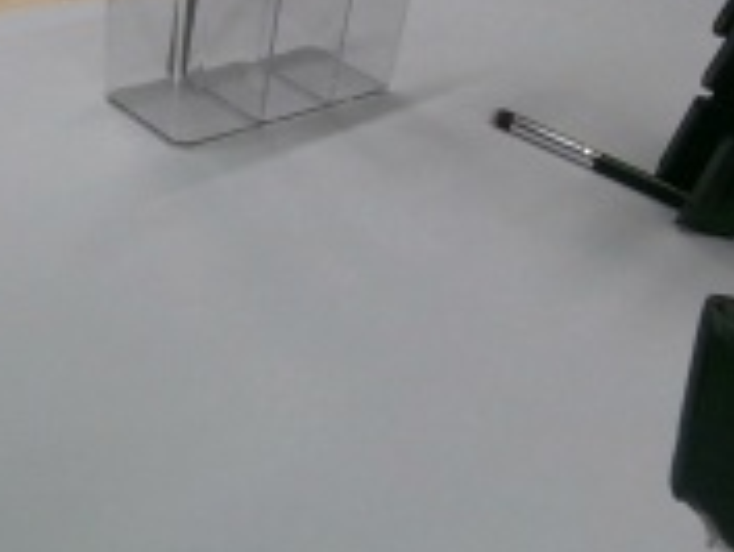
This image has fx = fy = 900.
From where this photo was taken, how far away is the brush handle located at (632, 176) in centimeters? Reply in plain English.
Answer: The camera sees the brush handle located at (632, 176) at a depth of 39.2 cm.
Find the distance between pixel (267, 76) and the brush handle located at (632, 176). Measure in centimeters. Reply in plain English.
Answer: The brush handle located at (632, 176) lies at a distance from pixel (267, 76) of about 15.3 cm.
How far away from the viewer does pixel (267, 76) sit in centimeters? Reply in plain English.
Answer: The depth of pixel (267, 76) is 36.5 cm.
